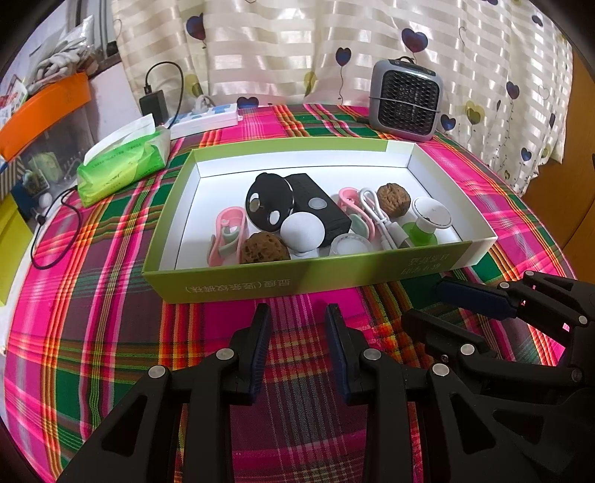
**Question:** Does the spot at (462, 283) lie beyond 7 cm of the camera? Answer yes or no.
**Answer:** Yes

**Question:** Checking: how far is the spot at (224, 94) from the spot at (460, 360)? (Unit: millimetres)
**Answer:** 522 mm

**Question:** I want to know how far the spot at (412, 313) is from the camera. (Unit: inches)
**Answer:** 4.4 in

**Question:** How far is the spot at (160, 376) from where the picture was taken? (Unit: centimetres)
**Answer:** 6.1 cm

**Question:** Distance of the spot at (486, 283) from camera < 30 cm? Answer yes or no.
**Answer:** Yes

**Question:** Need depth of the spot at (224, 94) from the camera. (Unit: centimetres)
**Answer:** 37.0 cm

